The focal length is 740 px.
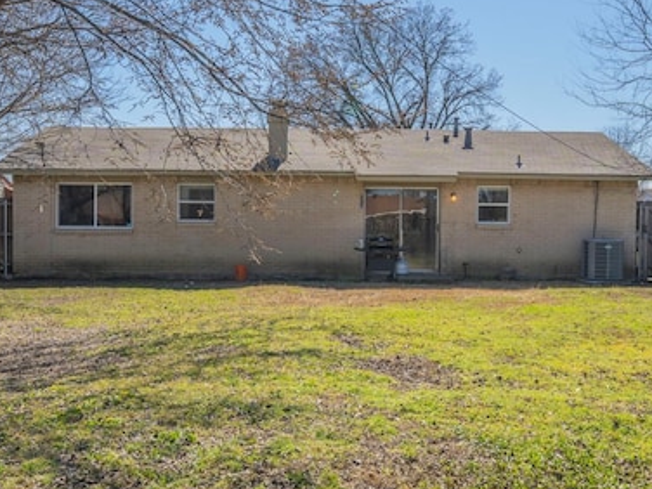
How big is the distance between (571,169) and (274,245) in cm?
705

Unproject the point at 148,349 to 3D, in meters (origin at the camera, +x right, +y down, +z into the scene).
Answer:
(-1.92, 1.13, 8.05)

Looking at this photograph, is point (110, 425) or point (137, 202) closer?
point (110, 425)

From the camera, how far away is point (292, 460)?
172 inches

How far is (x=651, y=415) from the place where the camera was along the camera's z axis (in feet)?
17.4

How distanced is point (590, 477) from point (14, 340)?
23.1 ft

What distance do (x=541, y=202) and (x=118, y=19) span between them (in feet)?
40.2

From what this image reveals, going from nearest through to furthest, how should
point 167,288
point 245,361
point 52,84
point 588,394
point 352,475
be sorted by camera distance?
1. point 352,475
2. point 588,394
3. point 245,361
4. point 52,84
5. point 167,288

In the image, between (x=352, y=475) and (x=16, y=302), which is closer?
(x=352, y=475)

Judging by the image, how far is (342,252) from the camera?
1698 cm

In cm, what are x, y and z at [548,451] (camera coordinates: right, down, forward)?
(135, 126, 449)

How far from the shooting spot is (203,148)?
24.5 ft

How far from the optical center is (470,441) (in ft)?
15.4

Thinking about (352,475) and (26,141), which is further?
(26,141)

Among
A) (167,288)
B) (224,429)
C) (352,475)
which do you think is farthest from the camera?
(167,288)

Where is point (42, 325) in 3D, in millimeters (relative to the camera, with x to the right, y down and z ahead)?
(-3826, 1089, 10103)

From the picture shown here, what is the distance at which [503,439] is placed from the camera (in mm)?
4692

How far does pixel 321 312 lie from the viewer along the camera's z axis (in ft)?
35.0

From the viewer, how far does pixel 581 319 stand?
1013 centimetres

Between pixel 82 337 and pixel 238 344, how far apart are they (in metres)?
2.25

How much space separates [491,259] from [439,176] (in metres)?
2.42

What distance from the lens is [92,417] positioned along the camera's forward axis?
5.32m

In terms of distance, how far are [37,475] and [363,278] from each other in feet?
42.7
